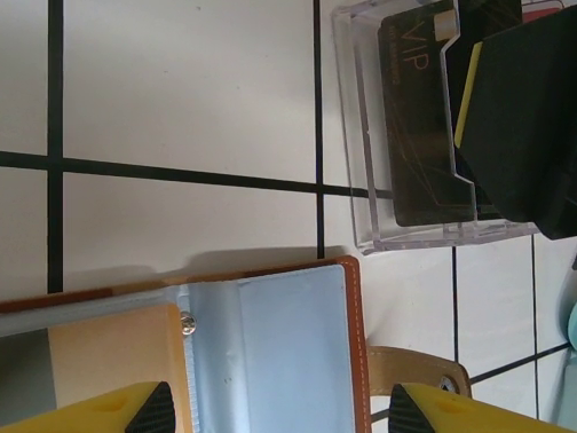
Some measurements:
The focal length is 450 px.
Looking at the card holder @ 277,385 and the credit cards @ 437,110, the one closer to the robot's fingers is the card holder.
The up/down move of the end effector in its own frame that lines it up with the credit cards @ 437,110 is 3.7 cm up.
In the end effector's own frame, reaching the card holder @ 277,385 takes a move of 0.1 cm left, 4.4 cm down and 5.0 cm forward.
